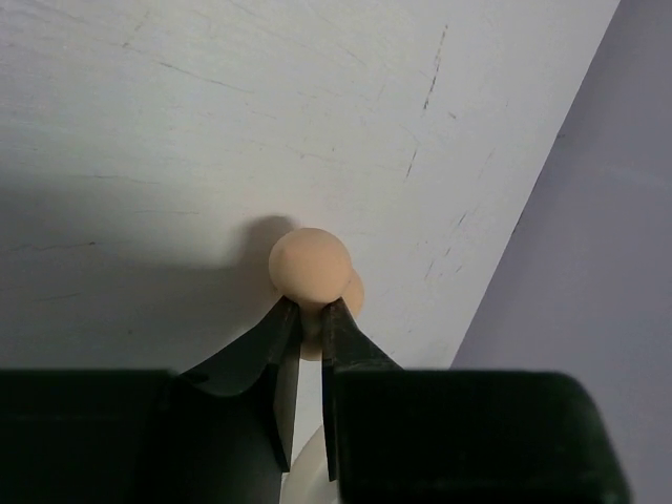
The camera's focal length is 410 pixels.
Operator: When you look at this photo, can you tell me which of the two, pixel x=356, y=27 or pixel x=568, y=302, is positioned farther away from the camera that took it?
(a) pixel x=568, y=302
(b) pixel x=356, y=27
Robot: a
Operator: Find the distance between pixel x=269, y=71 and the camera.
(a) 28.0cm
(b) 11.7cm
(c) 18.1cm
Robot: b
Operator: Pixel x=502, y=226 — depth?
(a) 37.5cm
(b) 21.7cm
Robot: a
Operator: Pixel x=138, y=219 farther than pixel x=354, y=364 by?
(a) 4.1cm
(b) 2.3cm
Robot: b
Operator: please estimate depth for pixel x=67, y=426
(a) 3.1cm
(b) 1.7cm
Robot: a
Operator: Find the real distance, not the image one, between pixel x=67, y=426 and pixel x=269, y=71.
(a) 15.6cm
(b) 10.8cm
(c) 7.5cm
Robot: b
